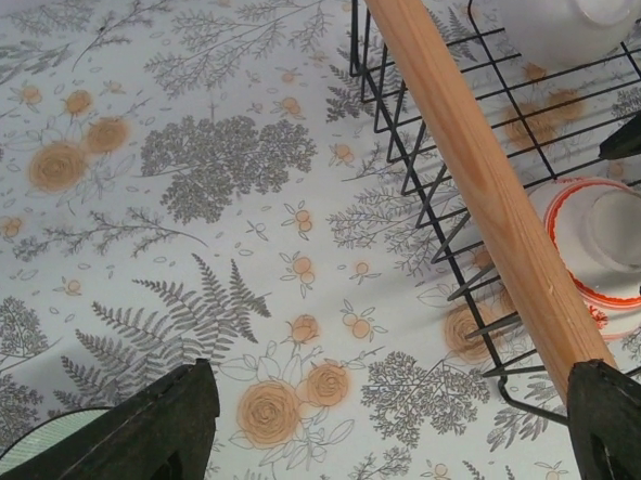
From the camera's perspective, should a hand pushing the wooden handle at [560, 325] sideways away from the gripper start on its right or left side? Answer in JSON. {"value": "left"}
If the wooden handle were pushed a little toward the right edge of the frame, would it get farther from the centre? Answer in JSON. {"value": "yes"}
